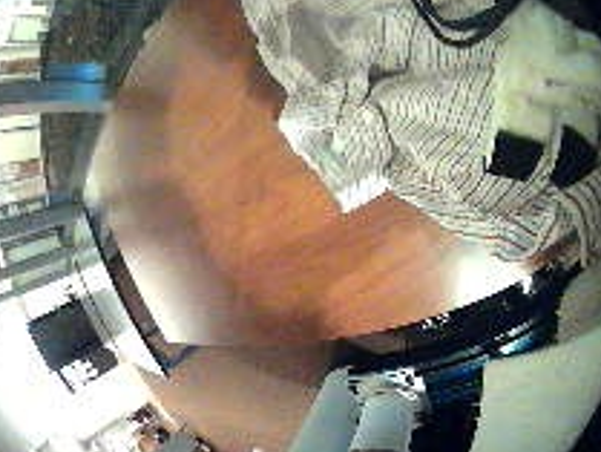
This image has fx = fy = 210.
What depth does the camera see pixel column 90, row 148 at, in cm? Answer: 96.3 centimetres
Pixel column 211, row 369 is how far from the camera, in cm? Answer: 197.4 centimetres
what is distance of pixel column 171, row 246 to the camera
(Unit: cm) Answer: 36.7 centimetres
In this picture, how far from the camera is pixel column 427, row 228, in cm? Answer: 20.5 centimetres
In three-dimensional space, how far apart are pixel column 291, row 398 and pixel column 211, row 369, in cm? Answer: 98.7 centimetres
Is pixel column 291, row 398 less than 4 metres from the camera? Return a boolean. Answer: true
